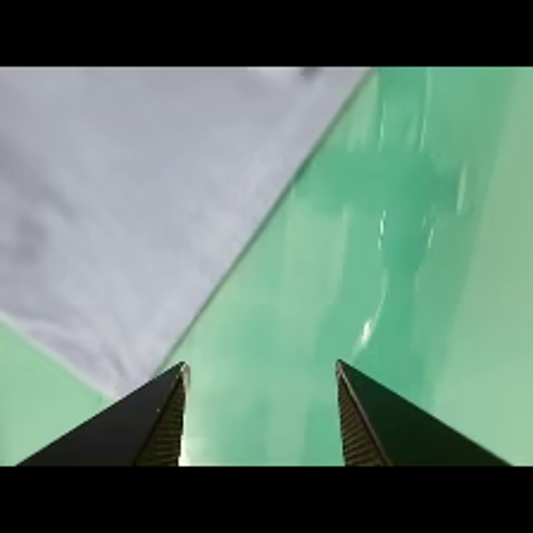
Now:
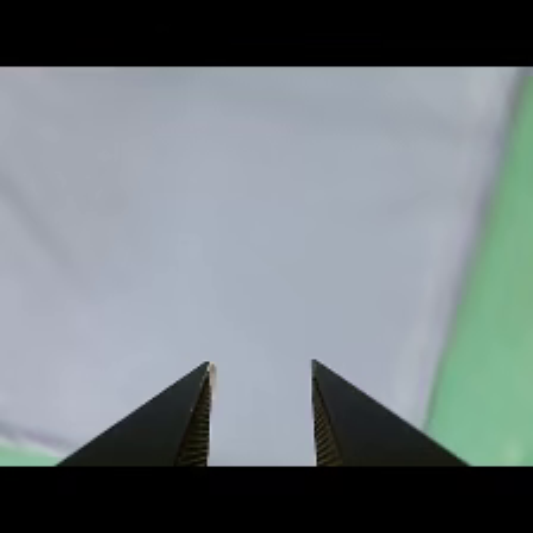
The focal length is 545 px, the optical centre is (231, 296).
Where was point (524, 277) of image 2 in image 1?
out of view
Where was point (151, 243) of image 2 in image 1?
[153, 188]
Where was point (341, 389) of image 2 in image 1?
on the gripper
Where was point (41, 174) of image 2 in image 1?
[14, 110]
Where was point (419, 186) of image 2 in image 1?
out of view
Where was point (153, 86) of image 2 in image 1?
out of view
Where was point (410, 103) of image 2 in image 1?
out of view
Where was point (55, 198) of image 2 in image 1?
[35, 139]
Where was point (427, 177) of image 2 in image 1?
out of view
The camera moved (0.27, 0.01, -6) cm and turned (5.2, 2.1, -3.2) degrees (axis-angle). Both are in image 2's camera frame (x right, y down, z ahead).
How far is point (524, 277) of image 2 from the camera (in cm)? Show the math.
Same point in image 1: out of view, so can't triangulate
Estimated depth ≈ 31.6 cm
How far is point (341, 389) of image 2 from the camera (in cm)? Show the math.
Same point in image 1: it moves with the camera, so can't triangulate
Estimated depth ≈ 14.5 cm
